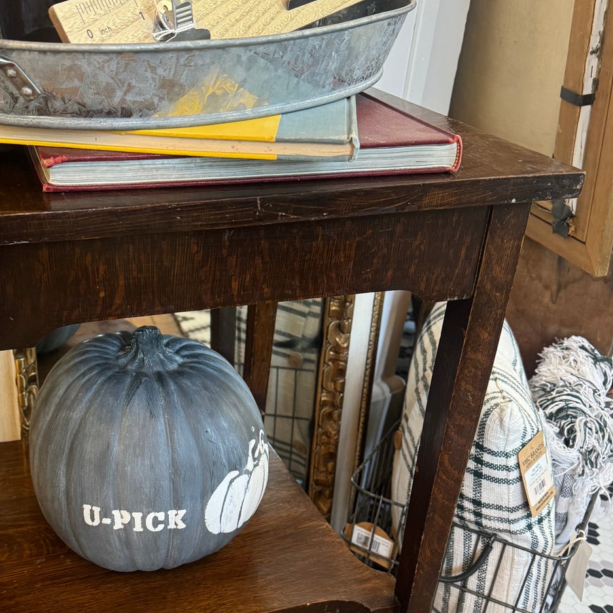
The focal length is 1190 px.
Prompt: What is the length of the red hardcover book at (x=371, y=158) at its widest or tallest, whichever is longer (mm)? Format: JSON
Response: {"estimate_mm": 296}

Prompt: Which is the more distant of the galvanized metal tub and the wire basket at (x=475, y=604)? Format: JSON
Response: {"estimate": "wire basket"}

